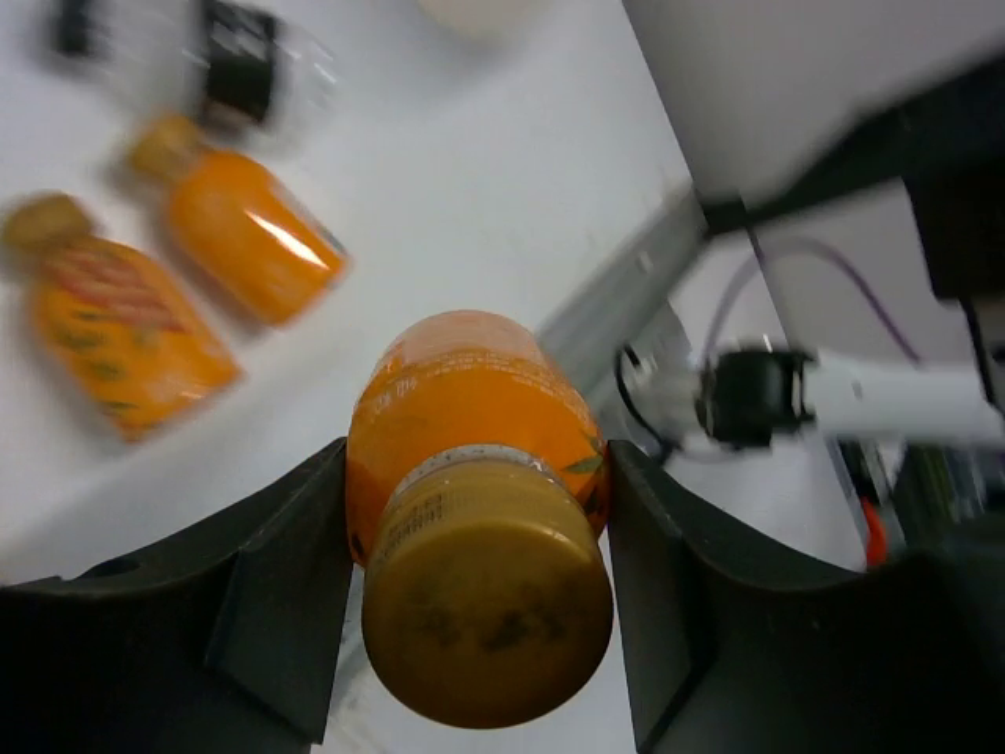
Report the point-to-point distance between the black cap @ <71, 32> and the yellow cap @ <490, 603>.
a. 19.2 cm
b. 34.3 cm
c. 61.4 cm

b

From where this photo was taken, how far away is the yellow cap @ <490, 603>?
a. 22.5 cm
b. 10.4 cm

b

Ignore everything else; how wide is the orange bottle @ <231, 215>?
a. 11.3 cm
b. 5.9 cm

b

